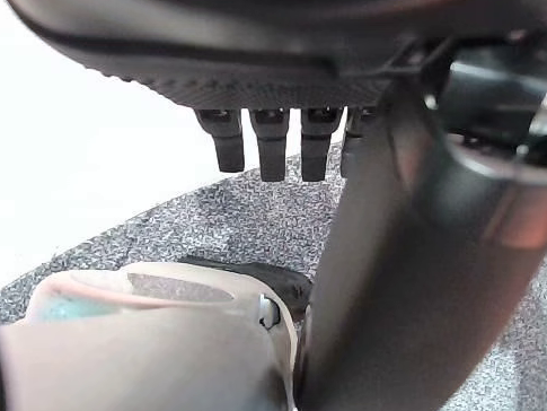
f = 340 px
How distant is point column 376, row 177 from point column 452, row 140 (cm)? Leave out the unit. 1.5
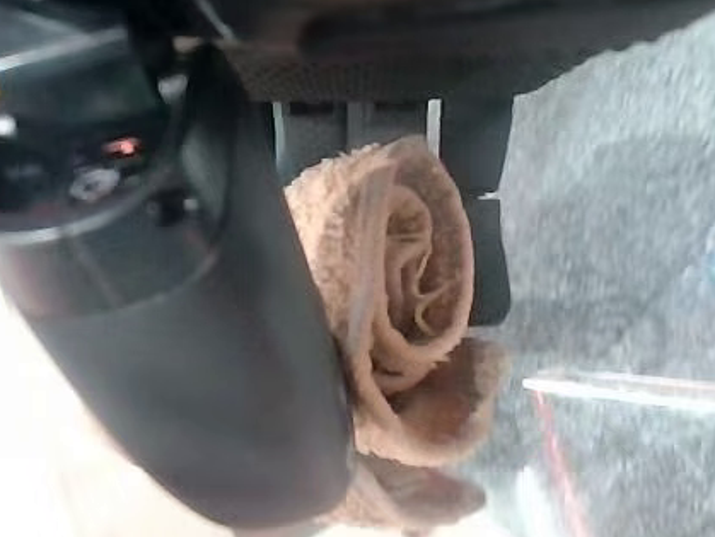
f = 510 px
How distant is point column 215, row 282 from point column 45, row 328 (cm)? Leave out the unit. 2.2
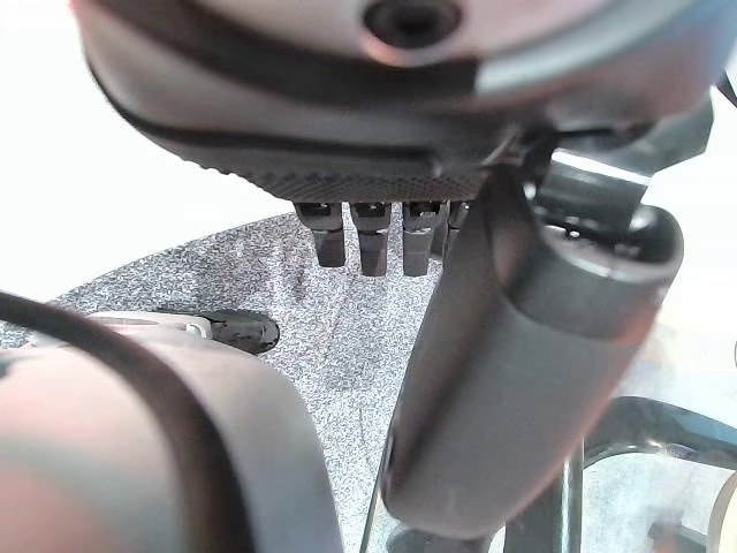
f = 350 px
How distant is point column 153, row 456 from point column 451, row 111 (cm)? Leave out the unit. 12.6
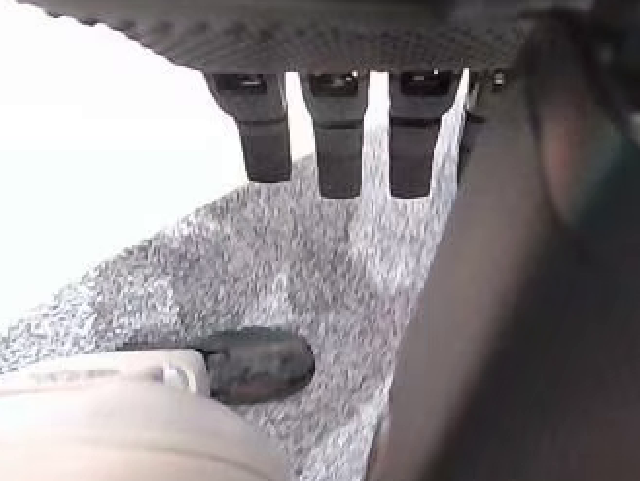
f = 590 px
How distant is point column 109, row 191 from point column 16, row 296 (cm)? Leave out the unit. 13.1
